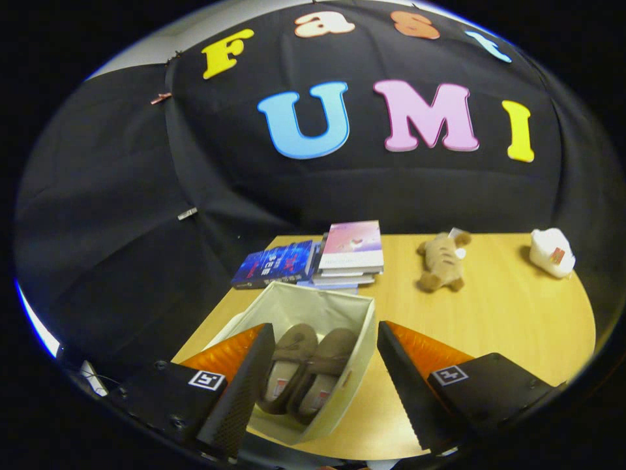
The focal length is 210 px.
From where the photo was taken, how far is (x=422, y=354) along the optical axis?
0.087 m

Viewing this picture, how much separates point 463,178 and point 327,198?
1.717ft

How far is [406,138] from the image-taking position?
0.597 meters

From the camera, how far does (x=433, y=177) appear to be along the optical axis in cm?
64.1

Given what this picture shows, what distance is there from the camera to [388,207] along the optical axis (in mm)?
753

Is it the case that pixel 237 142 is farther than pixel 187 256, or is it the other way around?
pixel 187 256

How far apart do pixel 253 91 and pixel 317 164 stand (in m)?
0.437

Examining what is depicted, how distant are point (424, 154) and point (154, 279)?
1205mm

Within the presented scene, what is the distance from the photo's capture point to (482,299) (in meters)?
0.373

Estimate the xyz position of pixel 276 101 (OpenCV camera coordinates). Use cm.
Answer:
(-14.0, -55.6, 62.6)

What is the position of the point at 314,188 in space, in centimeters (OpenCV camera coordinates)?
(0.5, -20.1, 79.8)

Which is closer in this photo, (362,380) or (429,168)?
(362,380)

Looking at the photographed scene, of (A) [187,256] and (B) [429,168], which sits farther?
(A) [187,256]

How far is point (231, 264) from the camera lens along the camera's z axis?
42.84 inches

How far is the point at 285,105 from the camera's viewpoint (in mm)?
630

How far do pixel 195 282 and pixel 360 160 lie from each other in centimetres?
96.4

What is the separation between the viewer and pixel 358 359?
0.236 meters

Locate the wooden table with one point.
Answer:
(510, 313)
